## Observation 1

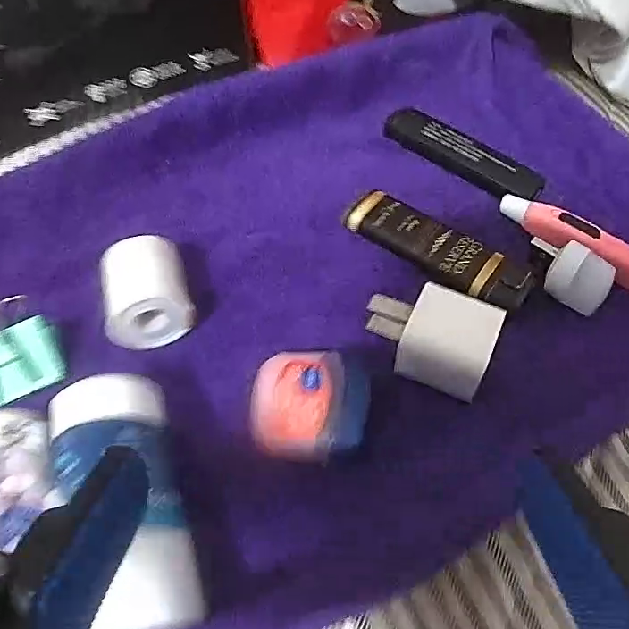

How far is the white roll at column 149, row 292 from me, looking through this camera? The camera is 17.9 centimeters from the white roll at column 149, row 292.
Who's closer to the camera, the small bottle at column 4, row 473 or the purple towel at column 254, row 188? Going with the small bottle.
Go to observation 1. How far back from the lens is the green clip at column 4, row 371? Somewhere near 17.8 centimeters.
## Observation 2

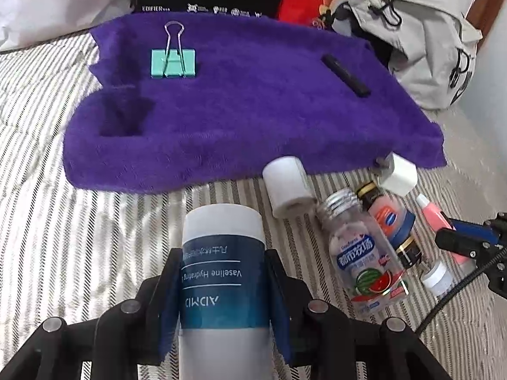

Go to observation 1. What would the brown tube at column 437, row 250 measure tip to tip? 7.7 centimeters.
